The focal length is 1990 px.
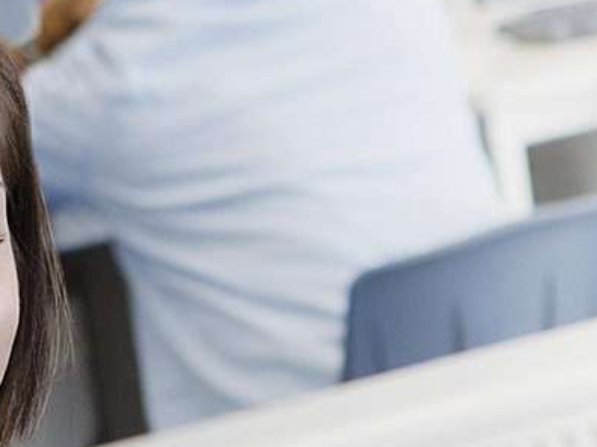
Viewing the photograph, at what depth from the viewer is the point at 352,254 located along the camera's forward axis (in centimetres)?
207

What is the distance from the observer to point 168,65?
80.7 inches

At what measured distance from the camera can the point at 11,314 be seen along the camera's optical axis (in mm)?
966

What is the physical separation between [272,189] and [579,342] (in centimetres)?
160

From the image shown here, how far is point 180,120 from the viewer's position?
205cm

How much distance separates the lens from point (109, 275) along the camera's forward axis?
2.69 metres

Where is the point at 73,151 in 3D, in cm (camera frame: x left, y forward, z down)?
(24, 211, -8)

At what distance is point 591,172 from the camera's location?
11.0ft

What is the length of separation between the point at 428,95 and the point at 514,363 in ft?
5.65

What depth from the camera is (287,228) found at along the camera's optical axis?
205cm

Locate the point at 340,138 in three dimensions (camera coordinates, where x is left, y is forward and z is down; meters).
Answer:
(-0.04, 2.08, -0.09)

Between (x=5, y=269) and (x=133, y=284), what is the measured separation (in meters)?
1.25

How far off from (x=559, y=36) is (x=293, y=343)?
905mm

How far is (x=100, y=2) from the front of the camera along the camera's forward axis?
7.01 feet

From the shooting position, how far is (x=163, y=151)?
2068 millimetres

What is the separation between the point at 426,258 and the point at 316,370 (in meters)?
0.40

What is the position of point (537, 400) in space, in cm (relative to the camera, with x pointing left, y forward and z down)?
(-5, 43, 4)
